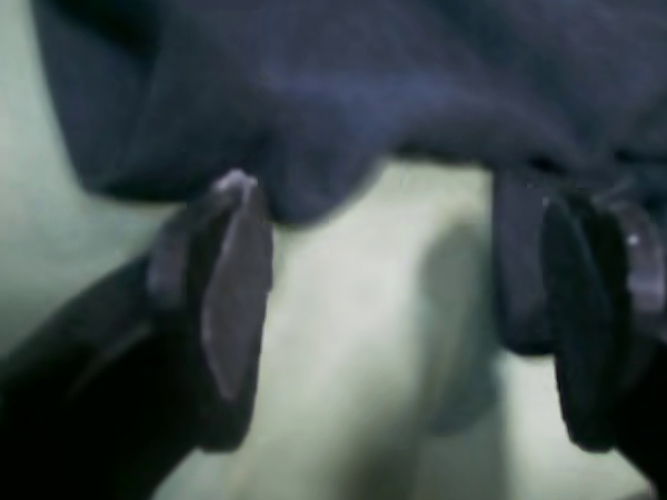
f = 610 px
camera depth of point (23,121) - 11.3 cm
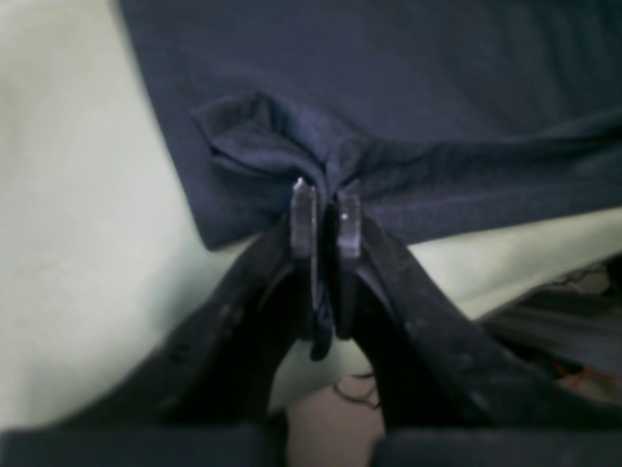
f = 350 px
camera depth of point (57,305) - 16.6 cm
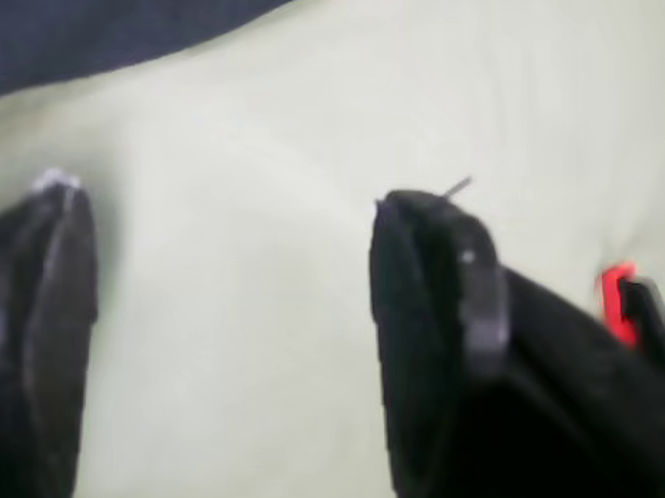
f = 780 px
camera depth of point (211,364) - 19.8 cm
